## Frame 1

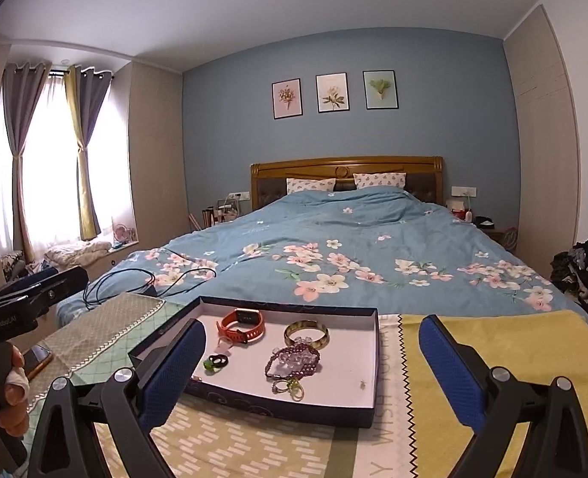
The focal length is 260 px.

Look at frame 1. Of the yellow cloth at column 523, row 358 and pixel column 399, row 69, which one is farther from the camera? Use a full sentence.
Of the two, pixel column 399, row 69 and the yellow cloth at column 523, row 358, the farther is pixel column 399, row 69.

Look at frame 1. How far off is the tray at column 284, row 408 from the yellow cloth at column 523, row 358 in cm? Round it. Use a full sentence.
Measured point to point, the yellow cloth at column 523, row 358 and the tray at column 284, row 408 are 30 cm apart.

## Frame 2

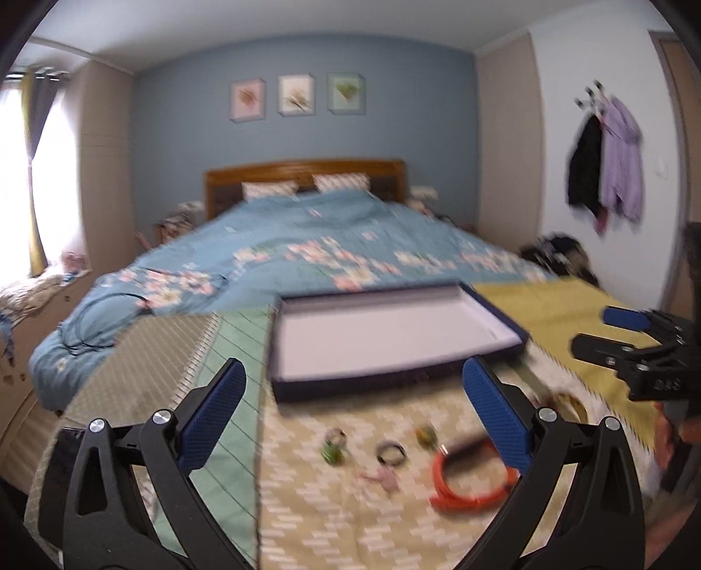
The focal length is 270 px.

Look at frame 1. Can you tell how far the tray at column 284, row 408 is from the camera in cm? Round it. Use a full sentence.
Judging by eye, the tray at column 284, row 408 is 20 cm from the camera.

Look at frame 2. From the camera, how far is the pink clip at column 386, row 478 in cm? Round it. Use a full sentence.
The distance between the lens and the pink clip at column 386, row 478 is 16 cm.

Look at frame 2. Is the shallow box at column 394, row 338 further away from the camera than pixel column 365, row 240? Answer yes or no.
no

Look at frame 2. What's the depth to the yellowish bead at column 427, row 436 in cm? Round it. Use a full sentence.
The distance from the camera to the yellowish bead at column 427, row 436 comes out to 19 cm.

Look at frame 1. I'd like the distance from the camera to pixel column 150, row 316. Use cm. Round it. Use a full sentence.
Seen from the camera, pixel column 150, row 316 lies at a depth of 42 cm.

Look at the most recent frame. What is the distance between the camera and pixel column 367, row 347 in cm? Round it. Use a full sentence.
The estimated depth of pixel column 367, row 347 from the camera is 32 cm.

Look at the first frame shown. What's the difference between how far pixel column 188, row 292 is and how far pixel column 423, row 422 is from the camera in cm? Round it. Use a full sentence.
The front-to-back separation from pixel column 423, row 422 back to pixel column 188, row 292 is 49 cm.

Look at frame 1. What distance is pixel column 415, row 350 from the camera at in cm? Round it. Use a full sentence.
From the lens, pixel column 415, row 350 is about 29 cm away.

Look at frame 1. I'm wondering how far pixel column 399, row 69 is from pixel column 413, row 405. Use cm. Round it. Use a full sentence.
The Euclidean distance from pixel column 413, row 405 to pixel column 399, row 69 measures 257 cm.

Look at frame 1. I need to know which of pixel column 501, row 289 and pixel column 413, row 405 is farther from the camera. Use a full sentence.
Of pixel column 501, row 289 and pixel column 413, row 405, the one farther from the camera is pixel column 501, row 289.

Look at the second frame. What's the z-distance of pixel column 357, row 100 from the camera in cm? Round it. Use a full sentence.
The distance from the camera to pixel column 357, row 100 is 204 cm.

